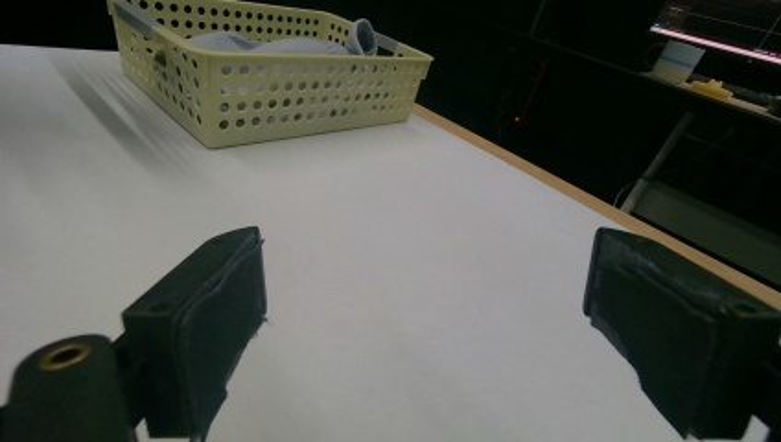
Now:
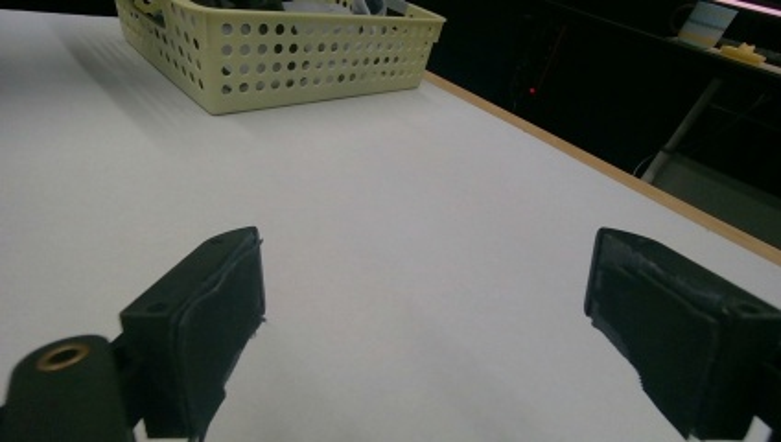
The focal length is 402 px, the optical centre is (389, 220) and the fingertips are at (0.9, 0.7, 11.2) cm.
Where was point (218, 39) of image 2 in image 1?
[217, 79]
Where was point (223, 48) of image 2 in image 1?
[222, 88]
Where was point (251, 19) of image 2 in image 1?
[249, 60]
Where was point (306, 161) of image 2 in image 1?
[300, 193]
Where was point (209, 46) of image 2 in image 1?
[208, 86]
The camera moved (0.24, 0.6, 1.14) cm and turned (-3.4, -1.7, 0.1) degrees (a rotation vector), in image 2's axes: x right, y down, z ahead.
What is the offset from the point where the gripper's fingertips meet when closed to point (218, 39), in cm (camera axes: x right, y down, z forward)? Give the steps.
Match in image 1: (217, 79)
Lens distortion: small
Without the rotation = (217, 79) rotated by (3.4, 1.7, -0.1) degrees = (227, 54)
Disparity in y = 54 - 39 = 15 px
Pixels from centre = 54 - 220 = -166 px
Depth = (focal length · move down - pixels from centre · move ahead) / disparity = (402 · 0.6 - (-166) · 1.14) / 15 = (241.2 - (-189.24)) / 15 = 430.44 / 15 = 28.7 cm
Right of the camera ≈ -12.4 cm
Down from the camera ≈ -13.1 cm
From the fingertips = (right, down, depth) - fingertips = (-12.4, -13.1, 28.7) - (0.9, 0.7, 11.2) = (-13.3, -13.8, 17.5) cm
Would closing now pinch that exact spot? no
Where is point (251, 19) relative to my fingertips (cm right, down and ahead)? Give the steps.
Match in image 1: (249, 60)
Lens distortion: small, but the point shifts too little to triangulate reliably
Estimated depth ≈ 29.9 cm
Right of the camera ≈ -10.4 cm
Down from the camera ≈ -15.1 cm
From the fingertips = (right, down, depth) - fingertips = (-10.4, -15.1, 29.9) - (0.9, 0.7, 11.2) = (-11.3, -15.8, 18.7) cm
Would closing now pinch that exact spot? no
